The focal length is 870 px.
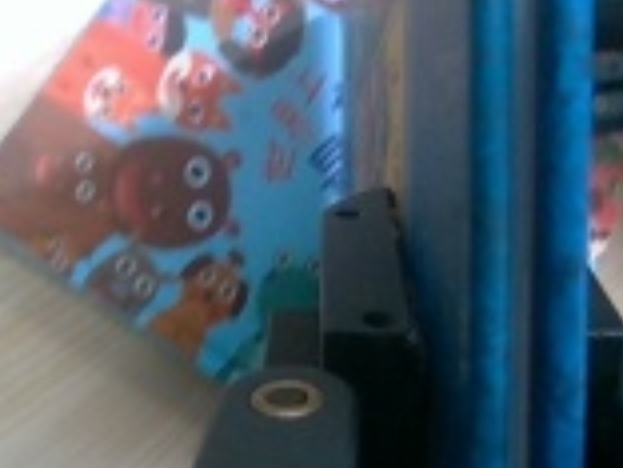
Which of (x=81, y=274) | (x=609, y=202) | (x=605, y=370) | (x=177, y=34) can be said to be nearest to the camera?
(x=605, y=370)

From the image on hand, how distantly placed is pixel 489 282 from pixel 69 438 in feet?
0.905

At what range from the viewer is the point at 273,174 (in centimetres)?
33.9

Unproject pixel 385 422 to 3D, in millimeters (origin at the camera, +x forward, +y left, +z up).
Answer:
(86, -7, -19)

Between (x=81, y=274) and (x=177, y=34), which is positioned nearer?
(x=81, y=274)

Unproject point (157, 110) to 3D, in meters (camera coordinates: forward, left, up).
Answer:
(0.317, 0.055, 0.045)

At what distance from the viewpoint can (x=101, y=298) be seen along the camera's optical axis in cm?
30.4

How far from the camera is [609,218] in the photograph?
1.420 feet

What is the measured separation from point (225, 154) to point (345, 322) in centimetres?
24.9

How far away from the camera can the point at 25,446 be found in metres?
0.307

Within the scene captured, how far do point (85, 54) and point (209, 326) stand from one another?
0.106 m

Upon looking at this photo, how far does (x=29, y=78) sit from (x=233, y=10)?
3.12 inches

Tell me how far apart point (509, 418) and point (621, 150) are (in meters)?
0.403

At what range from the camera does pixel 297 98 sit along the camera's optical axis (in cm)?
34.7

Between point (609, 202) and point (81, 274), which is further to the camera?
point (609, 202)

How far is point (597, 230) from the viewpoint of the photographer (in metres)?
0.427

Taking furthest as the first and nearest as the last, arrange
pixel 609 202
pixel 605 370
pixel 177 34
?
pixel 609 202, pixel 177 34, pixel 605 370

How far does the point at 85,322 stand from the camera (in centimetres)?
32.0

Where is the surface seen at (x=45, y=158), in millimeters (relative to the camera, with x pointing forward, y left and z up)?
(297, 89, 26)

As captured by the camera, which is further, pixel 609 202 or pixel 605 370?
pixel 609 202

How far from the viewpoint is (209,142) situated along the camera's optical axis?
327mm

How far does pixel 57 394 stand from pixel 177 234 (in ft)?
0.234

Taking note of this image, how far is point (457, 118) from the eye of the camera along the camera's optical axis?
73mm
